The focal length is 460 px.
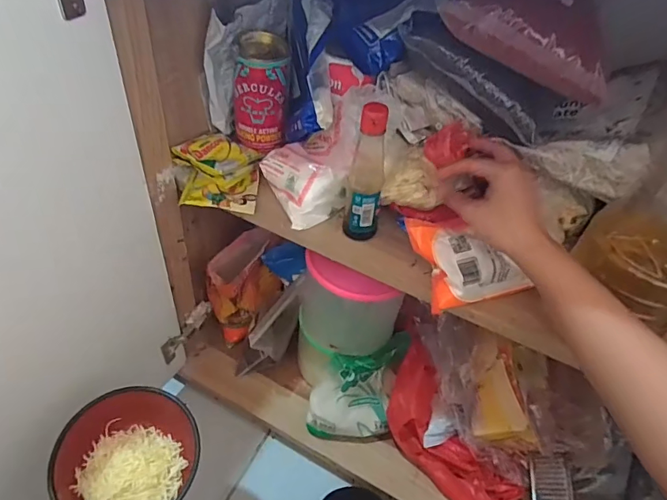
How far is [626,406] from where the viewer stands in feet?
1.15

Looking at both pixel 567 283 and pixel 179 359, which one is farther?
pixel 179 359

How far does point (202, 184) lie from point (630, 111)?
469mm

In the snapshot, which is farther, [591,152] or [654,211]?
[591,152]

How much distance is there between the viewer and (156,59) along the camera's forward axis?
46.9 centimetres

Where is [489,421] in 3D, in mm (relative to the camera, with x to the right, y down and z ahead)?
(205, 229, 626)

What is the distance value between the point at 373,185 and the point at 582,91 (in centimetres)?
20.5

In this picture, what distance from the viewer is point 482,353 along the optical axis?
66.2cm

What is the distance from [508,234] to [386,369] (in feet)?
1.30

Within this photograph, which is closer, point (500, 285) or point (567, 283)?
point (567, 283)

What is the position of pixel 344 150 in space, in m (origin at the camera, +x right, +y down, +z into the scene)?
(0.012, -0.116, 0.537)

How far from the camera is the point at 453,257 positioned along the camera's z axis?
48.2cm

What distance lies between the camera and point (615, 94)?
0.49 meters

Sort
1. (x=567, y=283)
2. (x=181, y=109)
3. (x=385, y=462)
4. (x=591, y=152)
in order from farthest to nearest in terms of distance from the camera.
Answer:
(x=385, y=462) → (x=181, y=109) → (x=591, y=152) → (x=567, y=283)

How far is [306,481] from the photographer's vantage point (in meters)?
0.76

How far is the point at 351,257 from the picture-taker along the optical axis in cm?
54.2

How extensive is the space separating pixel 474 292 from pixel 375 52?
0.28 m

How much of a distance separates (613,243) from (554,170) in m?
0.09

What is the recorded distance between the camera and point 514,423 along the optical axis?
600 millimetres

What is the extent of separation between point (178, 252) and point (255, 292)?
20.0 centimetres

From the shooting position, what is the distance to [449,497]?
2.294 feet

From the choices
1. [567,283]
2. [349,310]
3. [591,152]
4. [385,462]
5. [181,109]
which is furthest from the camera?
[385,462]

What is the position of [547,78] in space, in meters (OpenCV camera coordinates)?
(0.193, -0.156, 0.430)
